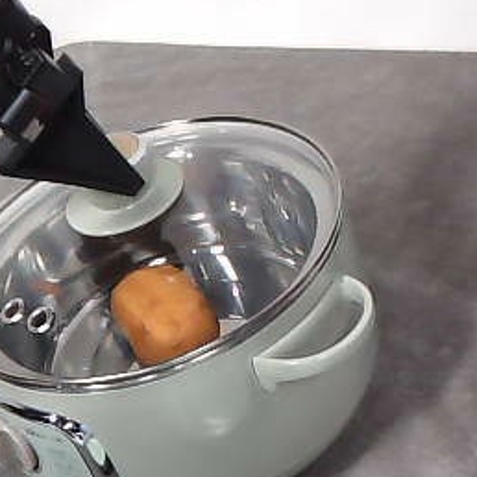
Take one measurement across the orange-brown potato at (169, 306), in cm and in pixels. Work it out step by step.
True span ~ 5.5 cm
Edge pixels: (122, 330), (200, 291)
Span in pixels = sqrt((200 - 122)**2 + (330 - 291)**2) = 87 px
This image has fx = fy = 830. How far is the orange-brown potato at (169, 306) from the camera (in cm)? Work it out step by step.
Depth = focal length * true span / span in pixels = 830 * 5.5 / 87 = 52.5 cm
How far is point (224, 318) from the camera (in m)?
0.601
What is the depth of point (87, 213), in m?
0.468
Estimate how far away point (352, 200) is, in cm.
68.9
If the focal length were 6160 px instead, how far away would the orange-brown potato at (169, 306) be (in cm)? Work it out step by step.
Depth = focal length * true span / span in pixels = 6160 * 5.5 / 87 = 389.4 cm
